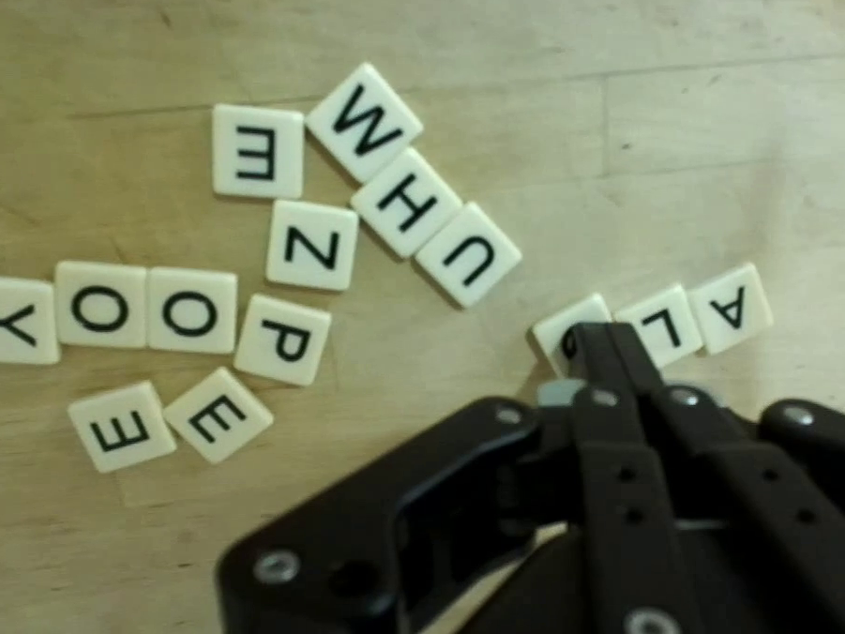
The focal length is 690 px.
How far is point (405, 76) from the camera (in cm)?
15.0
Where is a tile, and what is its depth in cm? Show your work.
Position in the image: (6, 304)
Opposite edges: (8, 362), (11, 277)
Size in the image = √((11 − 8)² + (362 − 277)²) = 85 px
Real size ≈ 1.9 cm
Distance = focal length × real size / size in the image = 690 × 1.9 / 85 = 15.4 cm
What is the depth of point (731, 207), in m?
0.170
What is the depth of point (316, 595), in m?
0.084
